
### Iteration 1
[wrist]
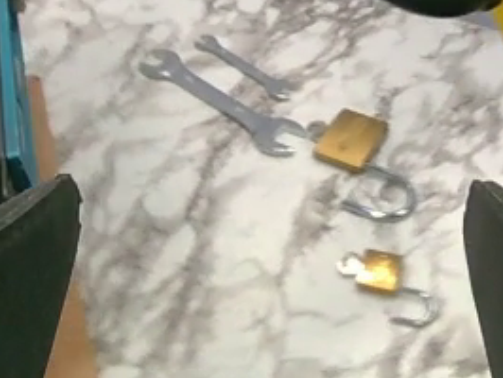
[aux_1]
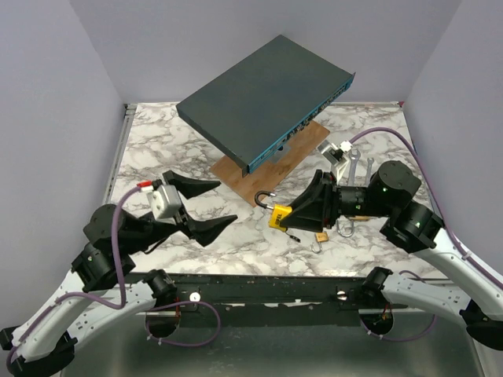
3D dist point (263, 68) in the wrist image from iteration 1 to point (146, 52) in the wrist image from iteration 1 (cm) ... 14.1

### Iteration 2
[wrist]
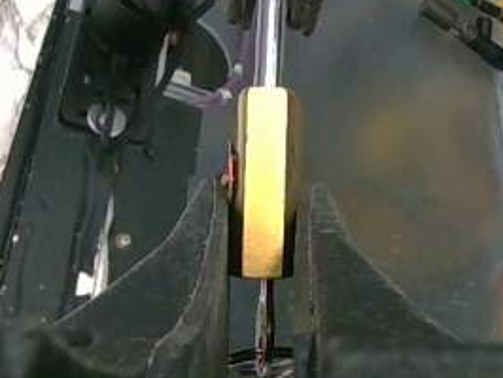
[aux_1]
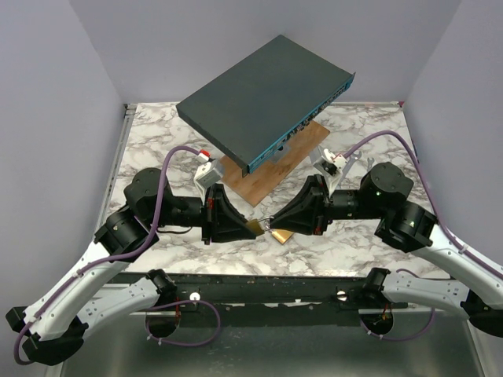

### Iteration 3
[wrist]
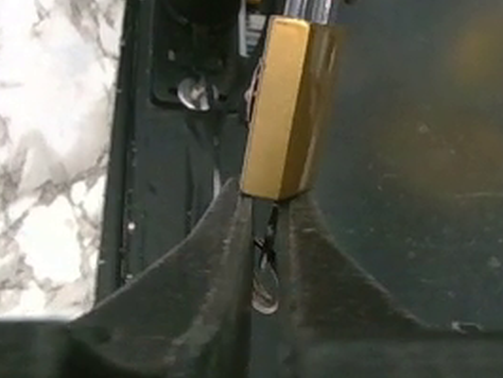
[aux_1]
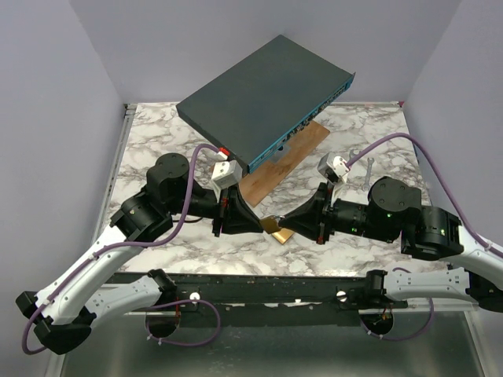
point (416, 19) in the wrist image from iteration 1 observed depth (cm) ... 86.2
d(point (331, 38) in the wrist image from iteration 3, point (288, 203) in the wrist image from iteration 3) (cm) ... 3.0
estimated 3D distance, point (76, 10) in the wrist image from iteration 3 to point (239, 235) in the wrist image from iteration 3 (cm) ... 49.4
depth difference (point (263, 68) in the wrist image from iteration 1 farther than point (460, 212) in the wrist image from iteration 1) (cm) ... 16.0
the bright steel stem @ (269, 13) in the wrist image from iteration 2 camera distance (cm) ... 13.5
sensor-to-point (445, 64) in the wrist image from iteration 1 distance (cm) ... 80.0
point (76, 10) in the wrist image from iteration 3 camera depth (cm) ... 56.8
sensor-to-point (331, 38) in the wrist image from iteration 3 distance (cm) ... 12.9
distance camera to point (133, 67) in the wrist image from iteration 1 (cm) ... 83.2
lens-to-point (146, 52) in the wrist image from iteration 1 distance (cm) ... 85.0
